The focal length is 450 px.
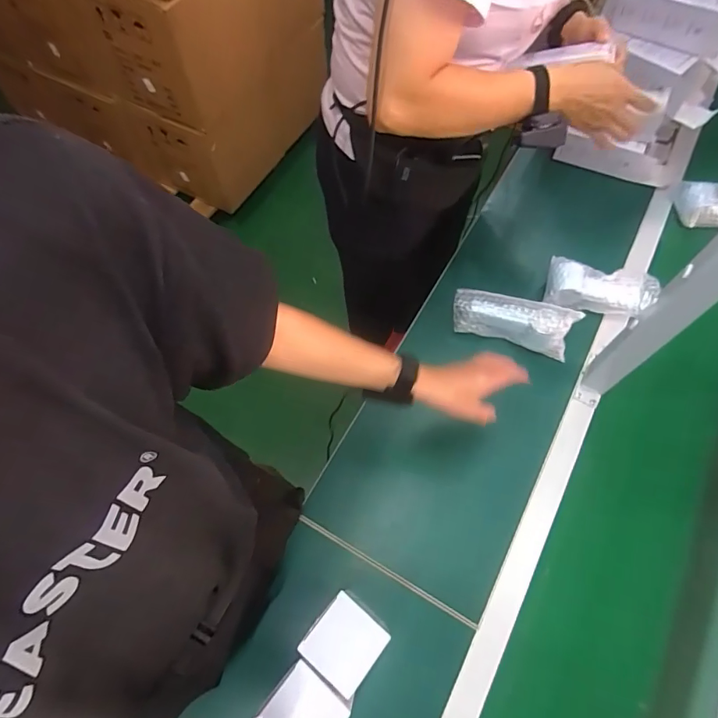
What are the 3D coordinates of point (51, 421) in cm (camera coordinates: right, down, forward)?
(-15.3, 3.1, 22.4)

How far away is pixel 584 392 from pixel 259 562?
0.582 m

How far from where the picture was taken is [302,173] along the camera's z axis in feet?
6.160

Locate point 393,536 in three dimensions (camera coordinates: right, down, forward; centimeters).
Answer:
(5.7, 29.3, 74.3)

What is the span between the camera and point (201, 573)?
1.338 feet

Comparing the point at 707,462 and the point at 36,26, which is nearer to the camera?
the point at 707,462

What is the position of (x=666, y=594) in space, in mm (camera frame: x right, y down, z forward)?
(438, 335, 641)

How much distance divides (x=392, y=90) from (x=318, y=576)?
69.0cm

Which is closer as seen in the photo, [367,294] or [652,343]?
[652,343]

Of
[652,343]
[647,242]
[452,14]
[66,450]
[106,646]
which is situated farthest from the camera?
[647,242]

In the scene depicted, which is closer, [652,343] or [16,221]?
[16,221]

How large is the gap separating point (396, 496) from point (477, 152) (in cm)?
57.9

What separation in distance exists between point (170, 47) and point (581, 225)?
3.908ft

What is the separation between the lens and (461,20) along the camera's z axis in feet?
1.643

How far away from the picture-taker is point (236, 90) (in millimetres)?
1638

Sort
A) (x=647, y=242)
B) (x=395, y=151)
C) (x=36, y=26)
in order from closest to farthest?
(x=395, y=151), (x=647, y=242), (x=36, y=26)

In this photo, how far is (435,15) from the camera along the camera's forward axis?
1.587 feet

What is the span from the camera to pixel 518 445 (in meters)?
0.734

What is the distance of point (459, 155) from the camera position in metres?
0.711

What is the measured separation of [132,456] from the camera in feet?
0.907

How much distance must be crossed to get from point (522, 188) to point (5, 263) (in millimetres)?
991

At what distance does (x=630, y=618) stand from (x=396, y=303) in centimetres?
73.8

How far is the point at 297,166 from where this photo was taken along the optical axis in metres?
1.872
